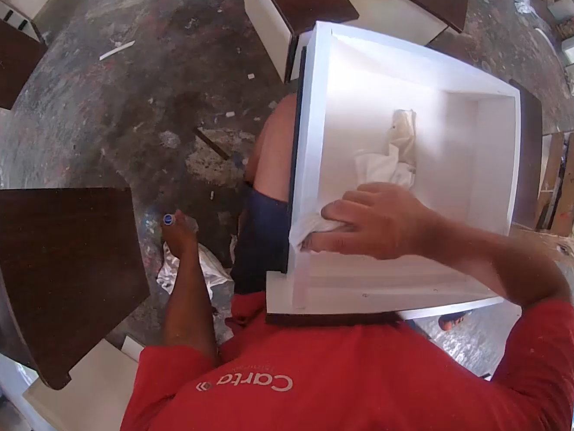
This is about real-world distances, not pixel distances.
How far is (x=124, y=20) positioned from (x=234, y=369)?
1358 millimetres

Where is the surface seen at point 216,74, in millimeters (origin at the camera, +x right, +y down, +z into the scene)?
(-255, -498, 834)

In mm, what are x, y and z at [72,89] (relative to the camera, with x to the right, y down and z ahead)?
(-984, -550, 812)

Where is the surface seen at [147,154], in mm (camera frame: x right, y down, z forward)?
(-512, -218, 866)

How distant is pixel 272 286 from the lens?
37.3cm

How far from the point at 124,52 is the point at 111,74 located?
0.358 ft

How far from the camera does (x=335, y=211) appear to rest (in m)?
0.29

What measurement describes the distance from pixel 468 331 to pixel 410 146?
1.13 m

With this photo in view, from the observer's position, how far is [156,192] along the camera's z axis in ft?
2.87

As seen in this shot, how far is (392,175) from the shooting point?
0.33m

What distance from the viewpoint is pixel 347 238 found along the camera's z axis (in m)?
0.27

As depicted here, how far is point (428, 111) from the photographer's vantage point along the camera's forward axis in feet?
1.25

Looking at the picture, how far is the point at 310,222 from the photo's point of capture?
0.29 meters

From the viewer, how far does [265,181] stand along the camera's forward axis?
1.427 feet

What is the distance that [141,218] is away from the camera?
871 millimetres

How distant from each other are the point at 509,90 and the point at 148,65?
44.24 inches

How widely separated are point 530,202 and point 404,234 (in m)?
0.79
